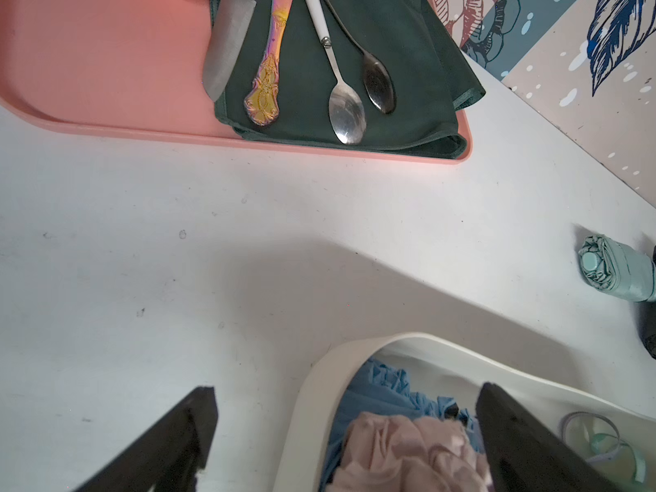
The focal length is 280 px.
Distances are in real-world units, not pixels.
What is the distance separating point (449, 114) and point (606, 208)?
354mm

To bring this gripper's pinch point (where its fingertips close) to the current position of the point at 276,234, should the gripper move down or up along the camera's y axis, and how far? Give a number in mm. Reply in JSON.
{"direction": "up", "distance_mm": 57}

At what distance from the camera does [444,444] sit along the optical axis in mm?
104

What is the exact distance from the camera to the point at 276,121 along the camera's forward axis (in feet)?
0.71

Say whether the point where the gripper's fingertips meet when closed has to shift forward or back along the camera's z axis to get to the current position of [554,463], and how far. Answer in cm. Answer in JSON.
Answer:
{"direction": "back", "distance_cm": 3.6}

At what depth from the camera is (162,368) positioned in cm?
16.4

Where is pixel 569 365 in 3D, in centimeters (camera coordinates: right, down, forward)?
(27.1, 12.5, 29.1)

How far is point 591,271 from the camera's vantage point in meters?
0.33

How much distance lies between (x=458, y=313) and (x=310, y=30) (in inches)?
11.06

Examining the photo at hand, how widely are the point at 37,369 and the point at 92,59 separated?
0.17 meters

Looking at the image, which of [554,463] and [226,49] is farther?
[226,49]

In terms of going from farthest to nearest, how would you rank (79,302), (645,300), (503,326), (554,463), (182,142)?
(645,300) → (503,326) → (182,142) → (79,302) → (554,463)

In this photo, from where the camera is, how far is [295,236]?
0.690 ft

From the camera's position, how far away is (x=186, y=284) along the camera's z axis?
0.18 metres

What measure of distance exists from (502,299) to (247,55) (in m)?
0.32

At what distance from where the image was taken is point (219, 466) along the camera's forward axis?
0.16 meters

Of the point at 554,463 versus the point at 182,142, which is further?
the point at 182,142

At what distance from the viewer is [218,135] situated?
8.06 inches

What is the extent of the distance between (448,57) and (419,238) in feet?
0.66

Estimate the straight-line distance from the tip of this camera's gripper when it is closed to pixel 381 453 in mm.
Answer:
29

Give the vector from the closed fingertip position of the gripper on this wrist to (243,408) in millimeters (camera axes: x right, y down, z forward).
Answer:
(-58, 43, 76)

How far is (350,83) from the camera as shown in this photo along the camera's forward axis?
254 mm

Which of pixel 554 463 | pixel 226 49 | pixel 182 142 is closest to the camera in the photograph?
pixel 554 463

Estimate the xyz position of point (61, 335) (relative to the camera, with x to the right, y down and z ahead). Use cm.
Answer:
(-13.6, 4.3, 15.2)

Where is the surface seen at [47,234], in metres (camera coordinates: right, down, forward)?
(-0.150, -0.006, 0.160)

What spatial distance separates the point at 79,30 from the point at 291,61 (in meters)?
0.14
